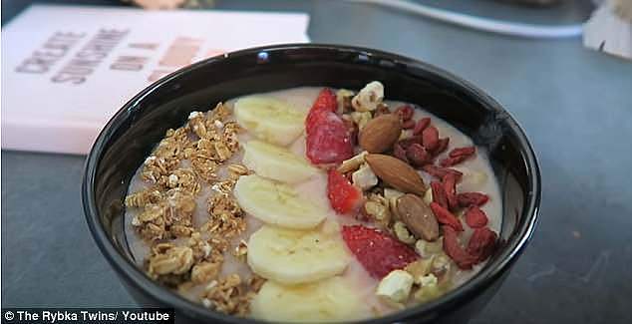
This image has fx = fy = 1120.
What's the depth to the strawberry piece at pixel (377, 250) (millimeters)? 358 mm.
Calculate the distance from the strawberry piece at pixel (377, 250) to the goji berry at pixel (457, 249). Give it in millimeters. 26 mm.
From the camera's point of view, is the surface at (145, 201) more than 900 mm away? No.
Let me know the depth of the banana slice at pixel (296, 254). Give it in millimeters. 355 mm.
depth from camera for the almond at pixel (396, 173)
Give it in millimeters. 385 mm.
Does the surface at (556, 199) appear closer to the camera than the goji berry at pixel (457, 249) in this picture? No.
